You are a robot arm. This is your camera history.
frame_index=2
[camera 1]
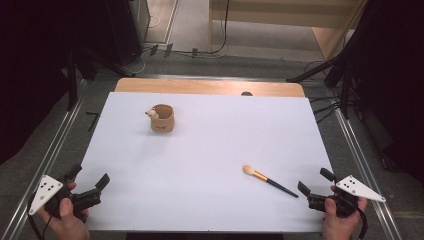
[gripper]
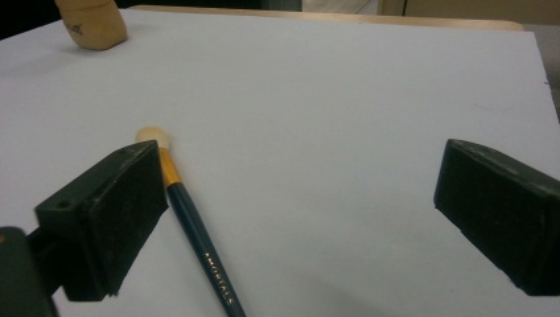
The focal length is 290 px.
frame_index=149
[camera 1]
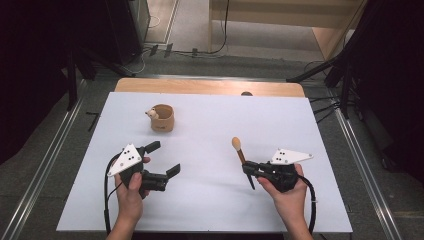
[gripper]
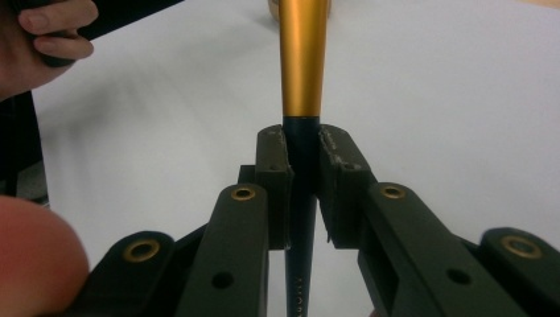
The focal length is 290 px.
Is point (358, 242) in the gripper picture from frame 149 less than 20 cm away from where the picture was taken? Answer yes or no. Yes
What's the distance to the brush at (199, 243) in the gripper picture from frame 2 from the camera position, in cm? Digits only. 15.8
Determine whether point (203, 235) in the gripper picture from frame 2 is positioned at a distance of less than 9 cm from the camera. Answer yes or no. No
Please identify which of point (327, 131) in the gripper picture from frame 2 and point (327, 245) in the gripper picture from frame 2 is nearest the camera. point (327, 245) in the gripper picture from frame 2
